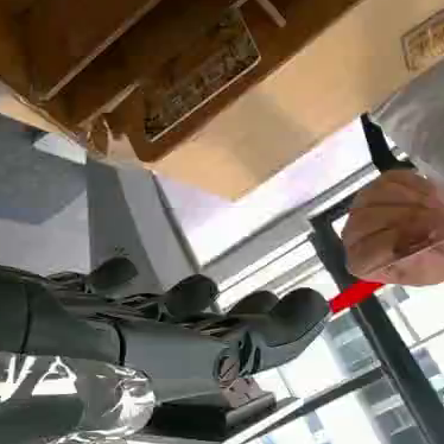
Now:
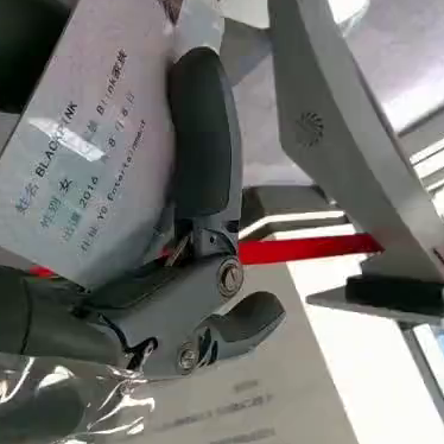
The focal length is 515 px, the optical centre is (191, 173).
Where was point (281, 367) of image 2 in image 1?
out of view
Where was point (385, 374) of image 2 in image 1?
out of view
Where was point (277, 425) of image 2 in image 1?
out of view
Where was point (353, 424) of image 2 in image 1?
out of view
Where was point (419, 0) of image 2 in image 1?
hidden
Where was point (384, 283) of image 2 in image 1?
[179, 411]
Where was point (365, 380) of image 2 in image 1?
out of view
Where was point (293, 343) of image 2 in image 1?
out of view
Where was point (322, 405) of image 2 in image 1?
out of view
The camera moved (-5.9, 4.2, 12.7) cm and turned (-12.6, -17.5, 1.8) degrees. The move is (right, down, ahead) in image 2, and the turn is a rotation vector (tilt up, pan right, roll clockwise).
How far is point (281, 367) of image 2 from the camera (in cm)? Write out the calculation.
Match in image 1: out of view, so can't triangulate
Estimated depth ~ 307.4 cm
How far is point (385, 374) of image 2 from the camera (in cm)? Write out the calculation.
Match in image 1: out of view, so can't triangulate
Estimated depth ~ 326.7 cm
